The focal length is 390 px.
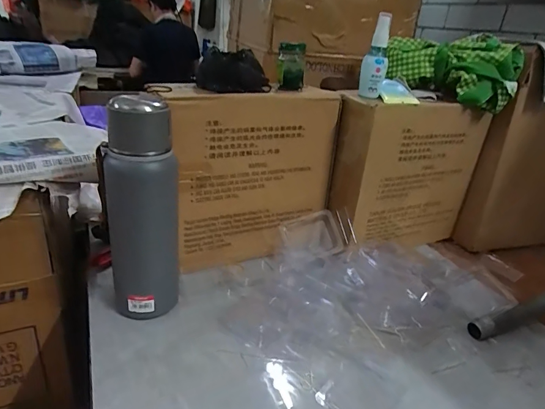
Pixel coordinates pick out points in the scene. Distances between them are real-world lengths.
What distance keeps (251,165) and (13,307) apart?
0.417 m

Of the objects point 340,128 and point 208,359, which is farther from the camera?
point 340,128

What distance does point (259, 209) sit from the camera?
2.070ft

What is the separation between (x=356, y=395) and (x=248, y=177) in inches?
12.87

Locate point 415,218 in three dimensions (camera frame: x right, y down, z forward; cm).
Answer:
(26.4, 2.7, 72.2)

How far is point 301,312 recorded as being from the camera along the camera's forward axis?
531 mm

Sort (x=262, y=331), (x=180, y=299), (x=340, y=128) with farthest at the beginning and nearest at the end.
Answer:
(x=340, y=128), (x=180, y=299), (x=262, y=331)

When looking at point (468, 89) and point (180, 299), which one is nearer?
point (180, 299)

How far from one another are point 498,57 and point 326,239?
407 mm

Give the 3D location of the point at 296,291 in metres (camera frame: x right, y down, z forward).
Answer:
(0.034, 0.124, 0.551)

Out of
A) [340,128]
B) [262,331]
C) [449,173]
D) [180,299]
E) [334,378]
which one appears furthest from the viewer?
[449,173]

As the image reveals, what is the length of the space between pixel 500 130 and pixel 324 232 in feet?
1.183

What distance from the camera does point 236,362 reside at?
0.461 m

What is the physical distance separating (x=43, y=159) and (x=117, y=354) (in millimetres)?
271

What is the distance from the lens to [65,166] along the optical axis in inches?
20.54

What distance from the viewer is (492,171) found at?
0.720 m

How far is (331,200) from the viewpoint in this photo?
0.674 metres

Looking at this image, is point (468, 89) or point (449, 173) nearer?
point (468, 89)

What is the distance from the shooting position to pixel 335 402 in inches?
16.63

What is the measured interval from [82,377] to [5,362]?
125mm

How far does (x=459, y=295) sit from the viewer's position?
23.06 inches

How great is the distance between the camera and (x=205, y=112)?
1.688 ft

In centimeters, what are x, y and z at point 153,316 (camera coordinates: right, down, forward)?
(-15.8, 14.7, 51.3)
